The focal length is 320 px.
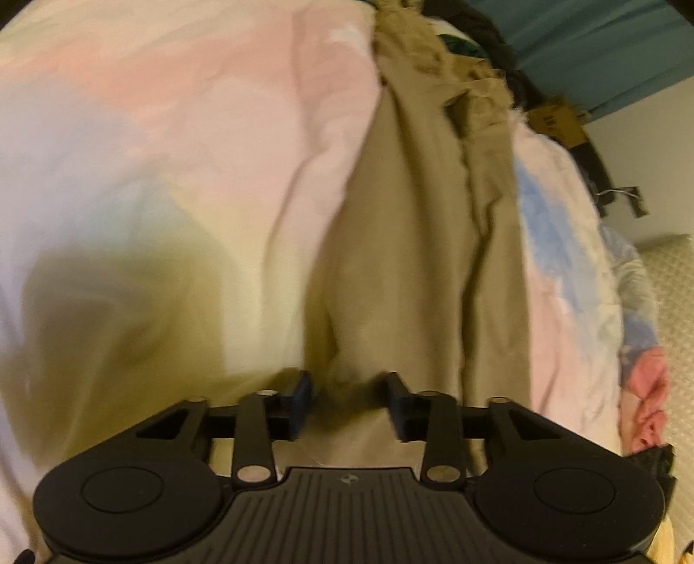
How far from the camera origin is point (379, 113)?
240 millimetres

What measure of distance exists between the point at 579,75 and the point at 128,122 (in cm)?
210.0

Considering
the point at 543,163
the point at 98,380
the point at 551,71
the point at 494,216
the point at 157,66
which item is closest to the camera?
the point at 98,380

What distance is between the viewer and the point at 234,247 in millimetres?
167

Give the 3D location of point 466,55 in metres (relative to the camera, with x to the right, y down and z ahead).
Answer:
(0.407, -0.879, 0.867)

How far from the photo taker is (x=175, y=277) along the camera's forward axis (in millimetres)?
146

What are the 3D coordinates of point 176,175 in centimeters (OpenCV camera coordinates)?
(-10.2, -7.1, 15.7)

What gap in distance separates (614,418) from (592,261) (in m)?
0.420

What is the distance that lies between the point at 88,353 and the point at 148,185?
0.314ft

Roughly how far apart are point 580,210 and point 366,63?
709mm

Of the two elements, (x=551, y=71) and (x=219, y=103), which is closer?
(x=219, y=103)

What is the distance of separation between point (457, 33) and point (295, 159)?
1110 millimetres

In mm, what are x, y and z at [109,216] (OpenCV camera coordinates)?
(-129, -44, 131)

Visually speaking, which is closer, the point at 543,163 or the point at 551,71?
the point at 543,163

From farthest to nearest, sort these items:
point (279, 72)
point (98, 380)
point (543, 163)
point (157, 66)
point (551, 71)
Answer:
point (551, 71), point (543, 163), point (279, 72), point (157, 66), point (98, 380)

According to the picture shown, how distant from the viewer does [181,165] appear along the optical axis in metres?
0.159

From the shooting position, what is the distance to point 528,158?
0.547 m

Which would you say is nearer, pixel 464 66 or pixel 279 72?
pixel 279 72

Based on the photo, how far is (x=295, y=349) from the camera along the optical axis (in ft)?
0.542

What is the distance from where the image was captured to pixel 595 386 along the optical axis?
0.523 meters

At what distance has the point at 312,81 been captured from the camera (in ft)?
0.769

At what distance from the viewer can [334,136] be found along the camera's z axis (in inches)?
8.65

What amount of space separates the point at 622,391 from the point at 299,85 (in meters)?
1.043
